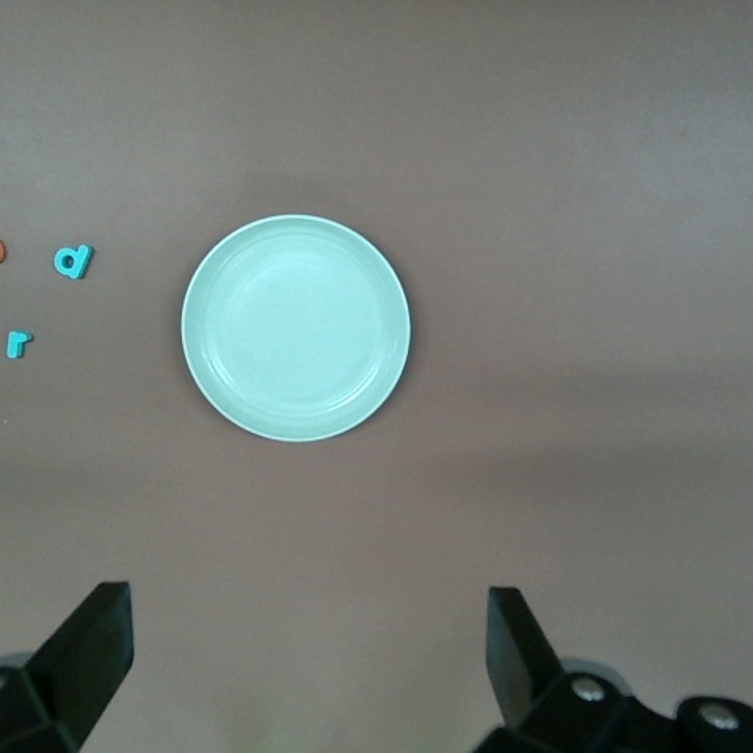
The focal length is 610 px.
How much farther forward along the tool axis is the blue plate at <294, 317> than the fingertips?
0.395 metres.
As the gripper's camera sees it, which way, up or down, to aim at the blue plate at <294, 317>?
Up.
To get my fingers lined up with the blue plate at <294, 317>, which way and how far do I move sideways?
Left 0.040 metres.
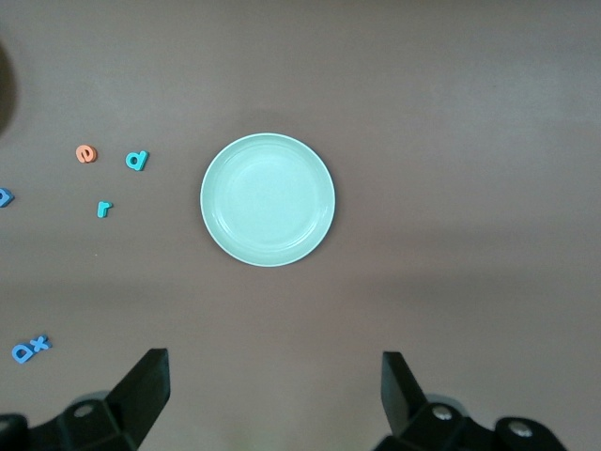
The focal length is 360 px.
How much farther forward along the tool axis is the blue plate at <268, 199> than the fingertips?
0.405 metres.
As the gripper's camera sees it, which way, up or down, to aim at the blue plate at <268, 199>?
Up.
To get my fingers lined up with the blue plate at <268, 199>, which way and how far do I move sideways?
Left 0.039 metres.
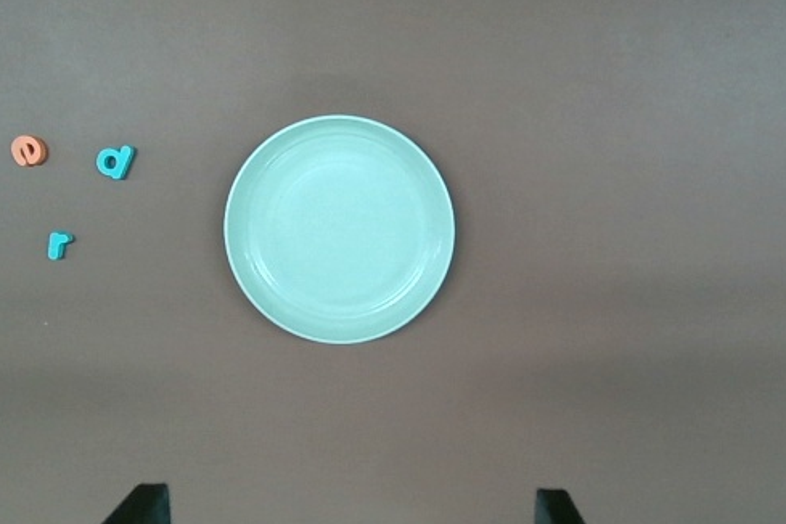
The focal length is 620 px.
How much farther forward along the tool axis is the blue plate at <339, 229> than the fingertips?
0.405 metres.
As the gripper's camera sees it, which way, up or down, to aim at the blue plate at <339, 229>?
Up.
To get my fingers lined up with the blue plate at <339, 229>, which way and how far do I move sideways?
Left 0.039 metres.
